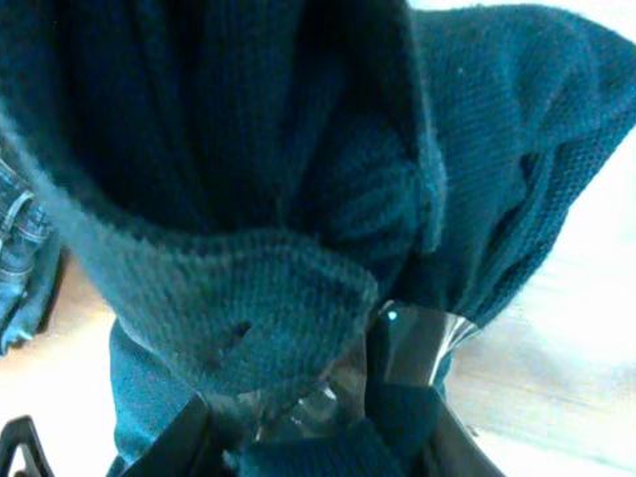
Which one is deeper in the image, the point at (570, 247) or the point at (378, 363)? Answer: The point at (570, 247)
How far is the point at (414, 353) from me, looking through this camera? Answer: 0.079 m
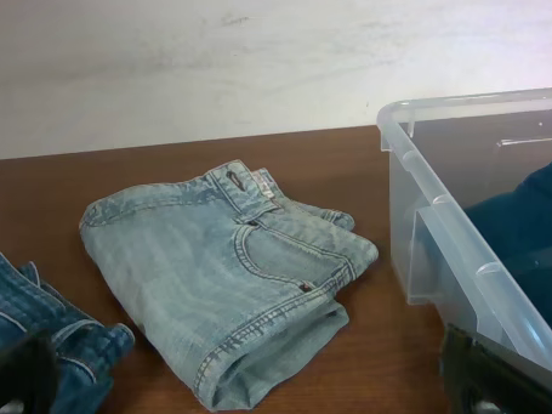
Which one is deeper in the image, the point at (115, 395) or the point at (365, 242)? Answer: The point at (365, 242)
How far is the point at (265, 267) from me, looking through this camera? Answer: 0.331 m
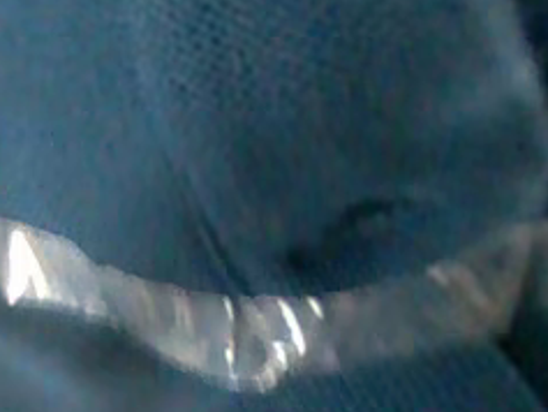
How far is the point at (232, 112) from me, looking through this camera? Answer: 0.078 m
